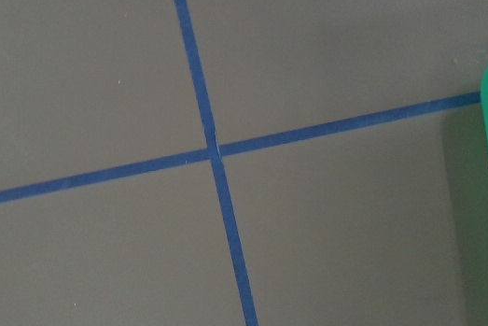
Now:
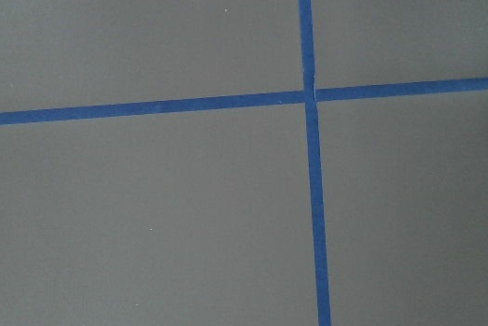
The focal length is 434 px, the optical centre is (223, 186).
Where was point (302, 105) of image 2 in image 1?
[208, 161]
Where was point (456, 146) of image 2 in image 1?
[362, 180]
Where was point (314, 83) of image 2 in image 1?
[216, 139]
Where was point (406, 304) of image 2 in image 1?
out of view
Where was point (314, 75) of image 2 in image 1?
[215, 132]
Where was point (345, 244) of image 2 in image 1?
[270, 292]
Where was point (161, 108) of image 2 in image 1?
[70, 184]
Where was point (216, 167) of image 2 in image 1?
[132, 234]
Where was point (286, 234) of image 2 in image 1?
[211, 291]
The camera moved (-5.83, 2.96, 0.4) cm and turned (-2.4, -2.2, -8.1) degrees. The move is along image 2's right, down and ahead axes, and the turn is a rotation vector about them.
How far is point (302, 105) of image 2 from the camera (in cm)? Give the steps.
Match in image 1: (208, 161)
Lens distortion: small
Corrected for the turn = (208, 161) rotated by (2.4, 2.2, 8.1) degrees = (230, 142)
Disparity in x = 230 − 302 = -72 px
Pixels from centre = 230 − 223 = 7 px
Depth = (focal length × move right − pixels from centre × move ahead) / disparity = (434 × (-5.83) − 7 × 0.4) / (-72) = (-2530.22 − 2.8) / (-72) = -2533.02 / (-72) = 35.2 cm
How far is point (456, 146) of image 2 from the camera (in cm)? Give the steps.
Match in image 1: (362, 180)
Lens distortion: small
Corrected for the turn = (362, 180) rotated by (2.4, 2.2, 8.1) degrees = (381, 183)
Disparity in x = 381 − 456 = -75 px
Pixels from centre = 381 − 223 = 158 px
Depth = (focal length × move right − pixels from centre × move ahead) / disparity = (434 × (-5.83) − 158 × 0.4) / (-75) = (-2530.22 − 63.2) / (-75) = -2593.42 / (-75) = 34.6 cm
